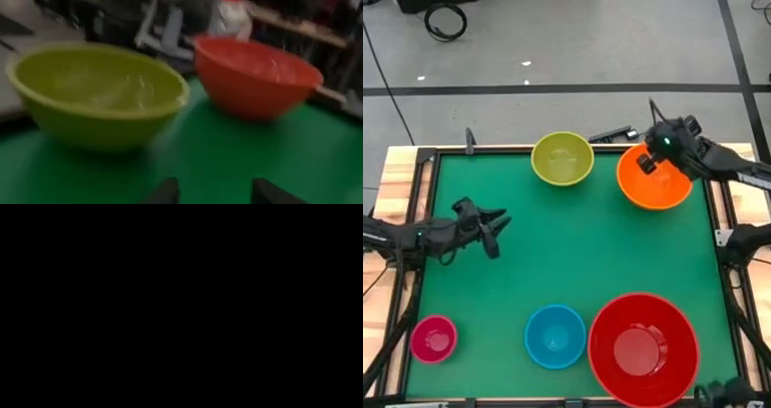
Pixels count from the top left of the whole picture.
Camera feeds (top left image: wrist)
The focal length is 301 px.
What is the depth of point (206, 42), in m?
0.539
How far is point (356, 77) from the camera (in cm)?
265.5
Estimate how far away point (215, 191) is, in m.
0.335
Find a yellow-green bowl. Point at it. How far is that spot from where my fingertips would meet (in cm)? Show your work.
Where the fingertips would meet: at (219, 193), depth ≈ 11.0 cm
Yellow-green bowl: at (98, 93), depth ≈ 39.2 cm
Forward = object depth - fingertip depth = 39.2 - 11.0 = 28.2 cm
Right of the fingertips ≈ -13.2 cm
Down from the fingertips ≈ -8.2 cm
Straight-line distance = √(forward² + right² + down²) = √(28.2² + (-13.2)² + (-8.2)²) = 32.2 cm
